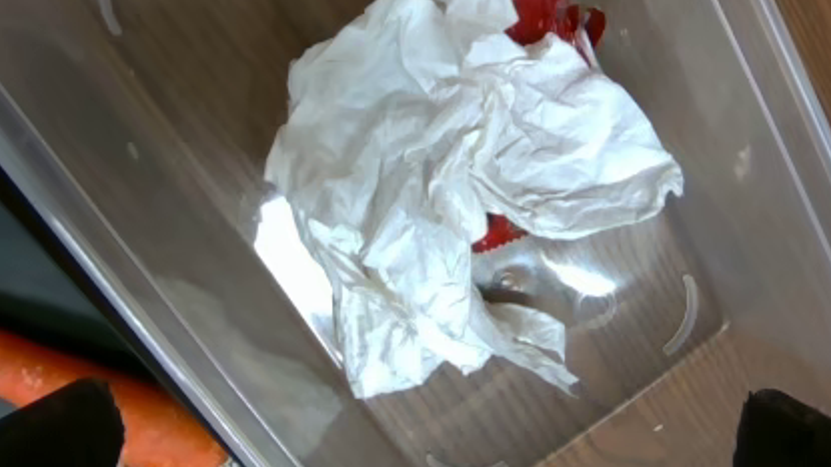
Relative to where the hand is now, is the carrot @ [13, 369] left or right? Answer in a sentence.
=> With respect to the fingers, the carrot @ [13, 369] is located on the left.
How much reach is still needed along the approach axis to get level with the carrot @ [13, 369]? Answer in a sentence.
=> Moving straight along its axis, the tool tip reaches the level of the carrot @ [13, 369] after 0.105 m.
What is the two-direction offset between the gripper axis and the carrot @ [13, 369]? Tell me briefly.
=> Move the gripper 0.148 m left and 0.087 m down.
